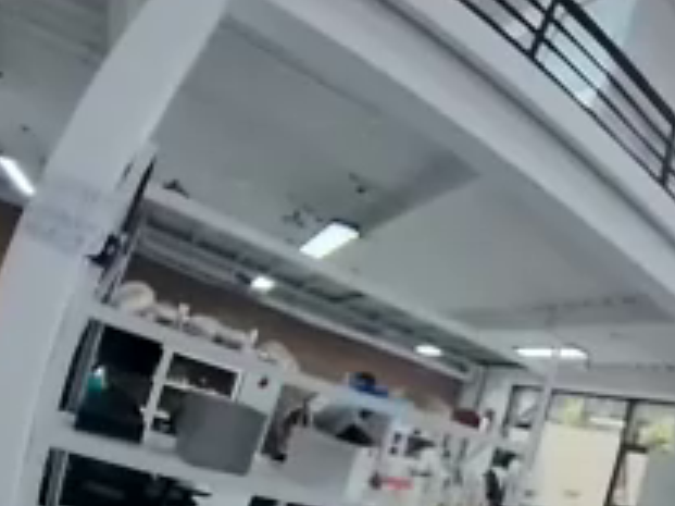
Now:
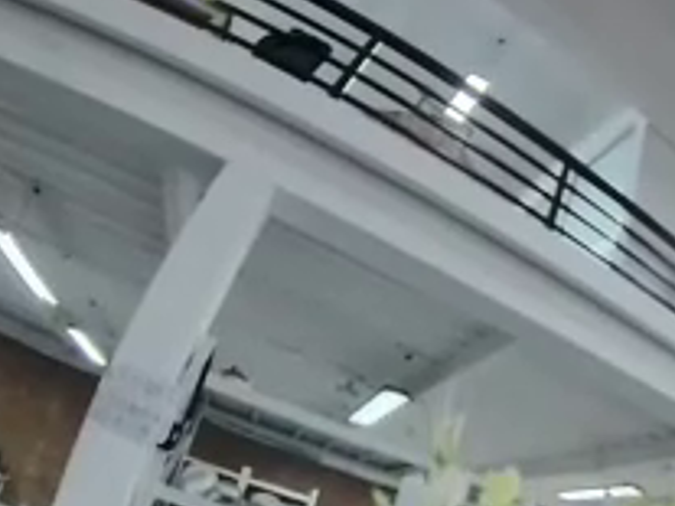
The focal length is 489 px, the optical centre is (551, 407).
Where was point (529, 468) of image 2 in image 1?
[478, 319]
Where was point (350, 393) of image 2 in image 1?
[296, 224]
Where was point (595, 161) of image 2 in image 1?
[587, 2]
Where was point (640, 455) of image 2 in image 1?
[591, 318]
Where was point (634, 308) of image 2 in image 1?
[609, 160]
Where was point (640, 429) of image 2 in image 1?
[595, 291]
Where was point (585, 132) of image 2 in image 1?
out of view
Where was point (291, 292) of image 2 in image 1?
[240, 110]
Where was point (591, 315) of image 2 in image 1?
[563, 159]
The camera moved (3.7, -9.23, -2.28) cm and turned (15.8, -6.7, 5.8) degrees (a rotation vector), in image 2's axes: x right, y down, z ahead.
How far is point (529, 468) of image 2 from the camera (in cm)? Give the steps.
Match in image 1: (478, 319)
Lens distortion: small
Corrected for the turn = (478, 319) rotated by (-15.8, 6.7, -5.8) degrees = (535, 460)
Shift in y = 460 - 468 = -8 px, too small to triangulate
Depth by eye: about 554.2 cm
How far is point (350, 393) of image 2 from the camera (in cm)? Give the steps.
Match in image 1: (296, 224)
Lens distortion: too large to triangulate
Depth by eye: about 352.3 cm
